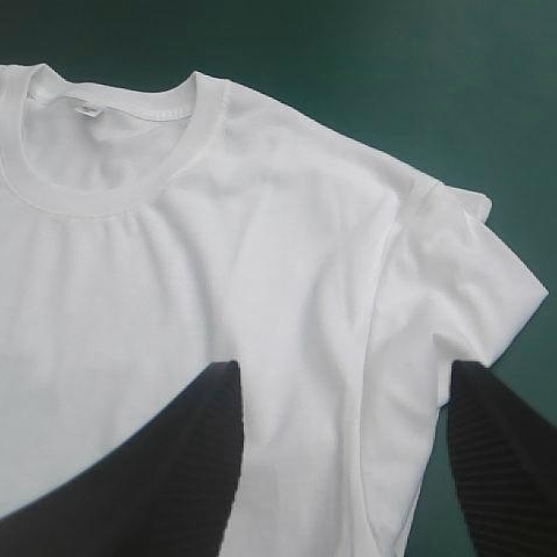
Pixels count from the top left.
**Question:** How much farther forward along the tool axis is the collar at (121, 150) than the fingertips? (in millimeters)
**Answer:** 310

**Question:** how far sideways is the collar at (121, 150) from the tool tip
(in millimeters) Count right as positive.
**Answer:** -156

